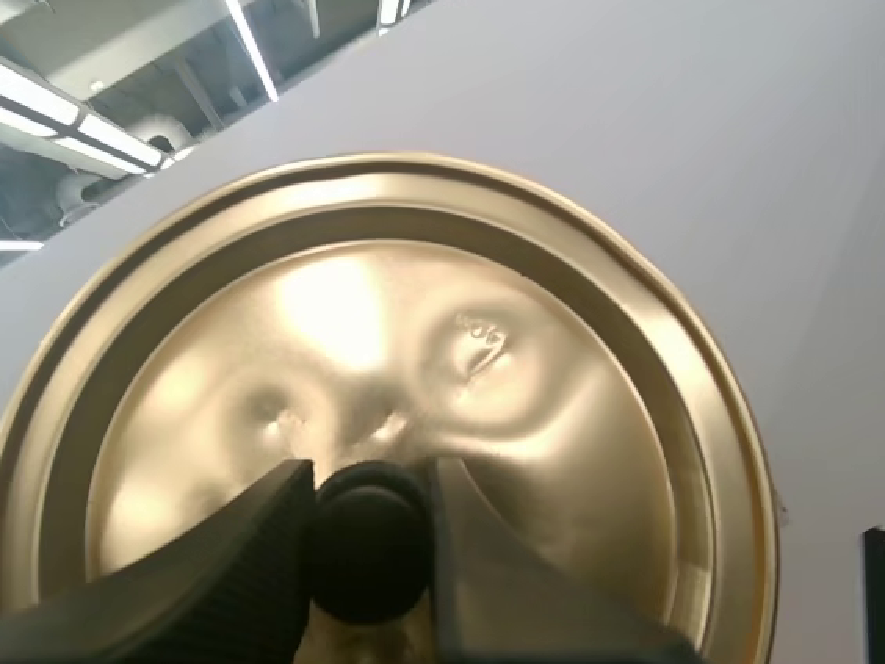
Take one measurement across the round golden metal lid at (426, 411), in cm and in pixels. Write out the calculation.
True size: about 16.3 cm
Opposite edges: (31, 367), (761, 450)
Apparent size = sqrt((761 - 31)^2 + (450 - 367)^2) = 735 px
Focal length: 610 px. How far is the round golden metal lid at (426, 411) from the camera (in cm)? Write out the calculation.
Distance from the camera = focal length * true size / apparent size = 610 * 16.3 / 735 = 13.5 cm
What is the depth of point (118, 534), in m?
0.144
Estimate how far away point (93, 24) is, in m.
2.265
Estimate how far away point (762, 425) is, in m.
0.572
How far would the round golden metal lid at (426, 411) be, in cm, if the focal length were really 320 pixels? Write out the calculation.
Distance from the camera = focal length * true size / apparent size = 320 * 16.3 / 735 = 7.1 cm
